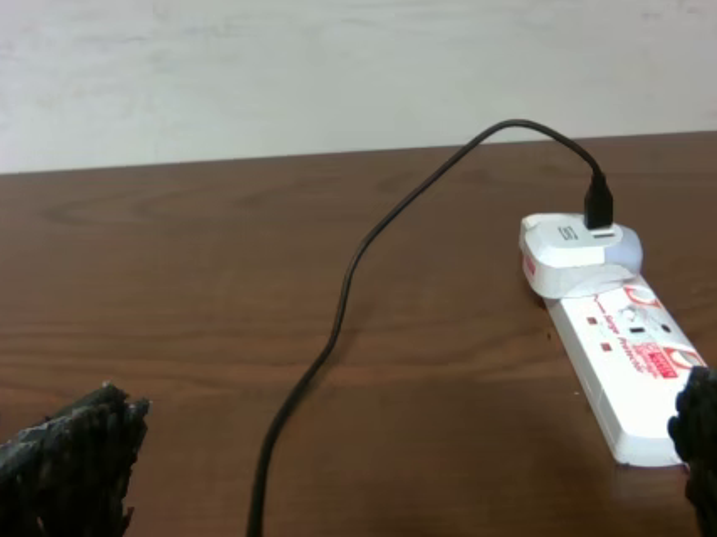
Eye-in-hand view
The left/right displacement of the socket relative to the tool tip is 5.0 inches to the right.
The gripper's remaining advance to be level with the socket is 7.1 inches.
